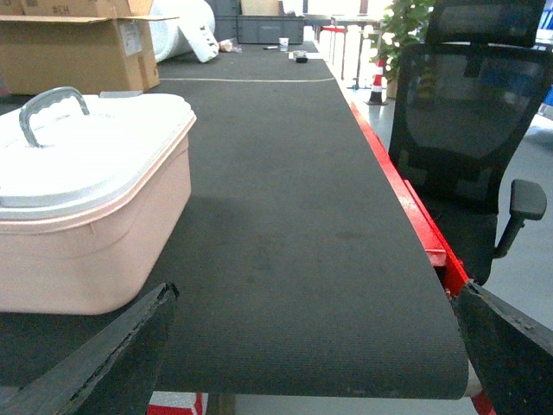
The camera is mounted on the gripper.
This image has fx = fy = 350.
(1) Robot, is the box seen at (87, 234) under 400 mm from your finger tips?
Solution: yes
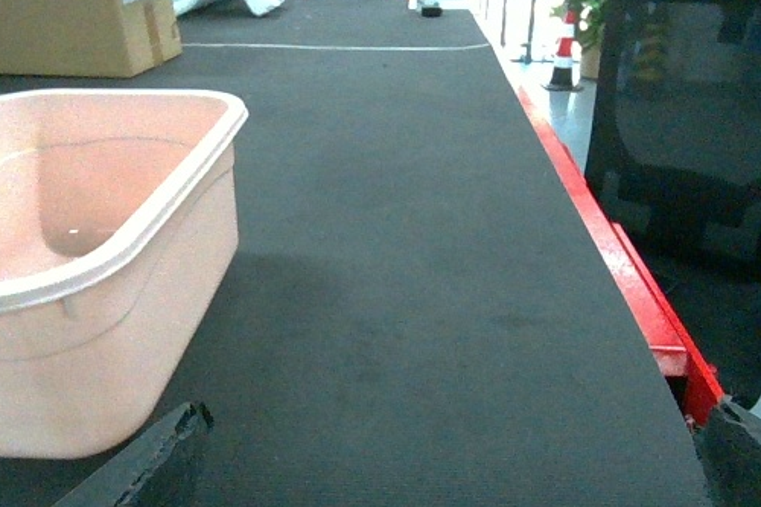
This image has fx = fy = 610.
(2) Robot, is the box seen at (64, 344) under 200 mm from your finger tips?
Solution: no
